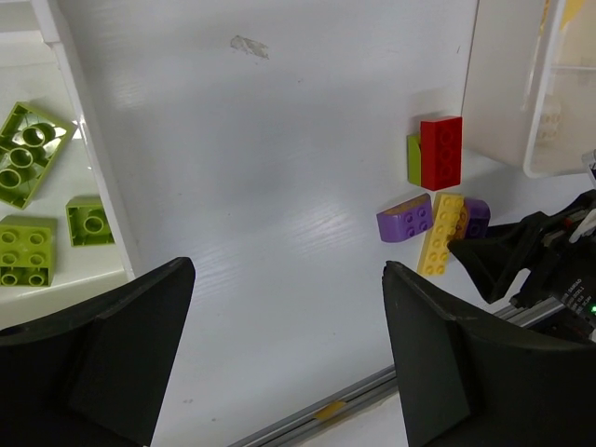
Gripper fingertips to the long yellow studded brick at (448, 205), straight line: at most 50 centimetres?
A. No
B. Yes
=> B
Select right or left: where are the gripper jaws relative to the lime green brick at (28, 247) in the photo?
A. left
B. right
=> B
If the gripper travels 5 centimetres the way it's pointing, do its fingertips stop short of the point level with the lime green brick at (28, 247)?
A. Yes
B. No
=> A
